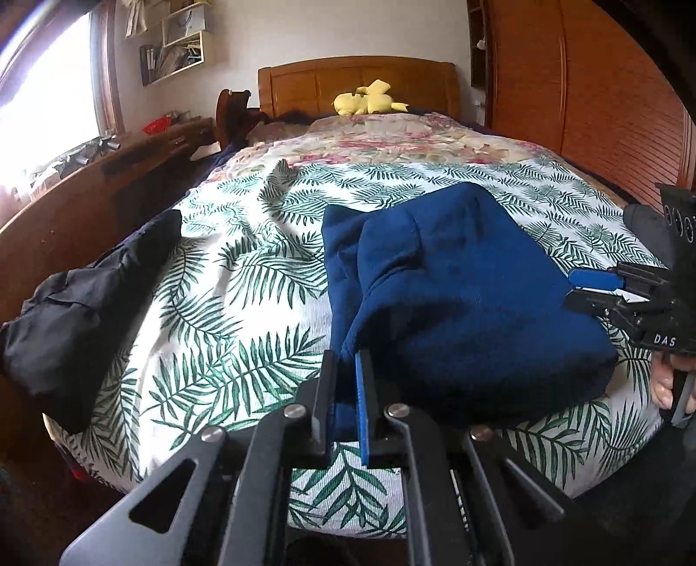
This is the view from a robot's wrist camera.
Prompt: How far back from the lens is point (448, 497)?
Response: It's 4.2 cm away.

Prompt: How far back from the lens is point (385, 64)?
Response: It's 135.9 cm away.

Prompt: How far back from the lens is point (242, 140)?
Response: It's 116.3 cm away.

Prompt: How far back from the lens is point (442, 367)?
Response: It's 12.5 cm away.

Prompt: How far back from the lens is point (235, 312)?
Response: It's 25.2 cm away.

